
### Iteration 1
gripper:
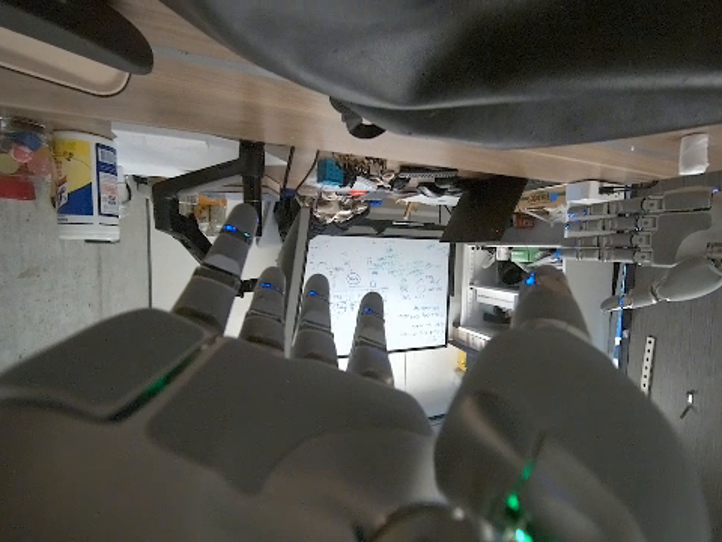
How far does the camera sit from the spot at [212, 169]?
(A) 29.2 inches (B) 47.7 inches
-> (A) 29.2 inches
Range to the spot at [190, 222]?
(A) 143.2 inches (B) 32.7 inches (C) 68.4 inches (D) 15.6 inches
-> (B) 32.7 inches
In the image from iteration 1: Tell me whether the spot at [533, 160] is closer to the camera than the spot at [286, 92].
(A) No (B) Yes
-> (A) No

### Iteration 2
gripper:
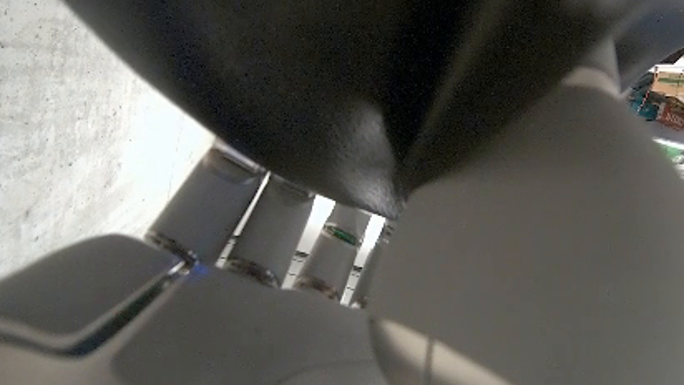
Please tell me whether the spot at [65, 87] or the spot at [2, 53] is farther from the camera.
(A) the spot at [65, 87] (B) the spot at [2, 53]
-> (A) the spot at [65, 87]
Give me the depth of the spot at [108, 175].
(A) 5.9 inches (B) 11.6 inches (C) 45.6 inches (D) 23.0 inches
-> (C) 45.6 inches
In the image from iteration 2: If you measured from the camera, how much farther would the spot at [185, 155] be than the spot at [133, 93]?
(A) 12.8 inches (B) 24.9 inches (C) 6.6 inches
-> (B) 24.9 inches
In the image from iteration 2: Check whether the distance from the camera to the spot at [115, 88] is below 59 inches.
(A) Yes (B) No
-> (A) Yes
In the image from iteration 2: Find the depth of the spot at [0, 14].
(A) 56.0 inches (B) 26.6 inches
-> (B) 26.6 inches
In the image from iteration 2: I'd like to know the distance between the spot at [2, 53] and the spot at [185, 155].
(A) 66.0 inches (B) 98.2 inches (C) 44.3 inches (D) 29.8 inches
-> (C) 44.3 inches
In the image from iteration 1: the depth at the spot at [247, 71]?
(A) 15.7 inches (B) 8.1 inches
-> (A) 15.7 inches
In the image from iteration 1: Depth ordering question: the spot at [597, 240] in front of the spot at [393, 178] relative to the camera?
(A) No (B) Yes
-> (B) Yes
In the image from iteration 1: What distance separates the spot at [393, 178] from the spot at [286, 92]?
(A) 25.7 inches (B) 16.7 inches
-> (A) 25.7 inches
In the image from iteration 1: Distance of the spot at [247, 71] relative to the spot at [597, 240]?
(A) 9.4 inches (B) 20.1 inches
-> (B) 20.1 inches
